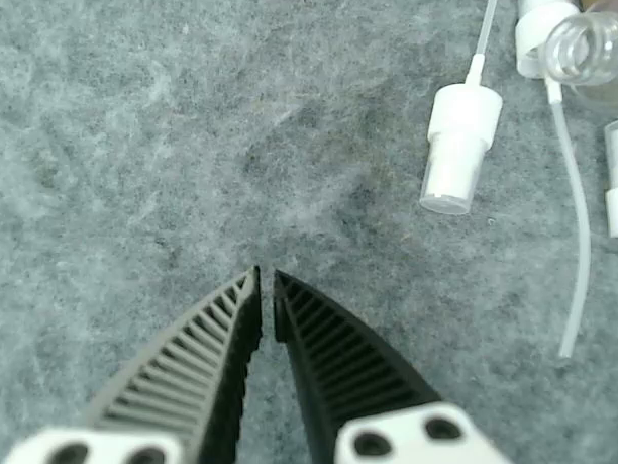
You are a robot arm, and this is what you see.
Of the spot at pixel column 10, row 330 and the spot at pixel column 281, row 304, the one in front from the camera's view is the spot at pixel column 281, row 304.
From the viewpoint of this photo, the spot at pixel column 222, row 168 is 6 inches away.
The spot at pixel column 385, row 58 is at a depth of 7 inches.
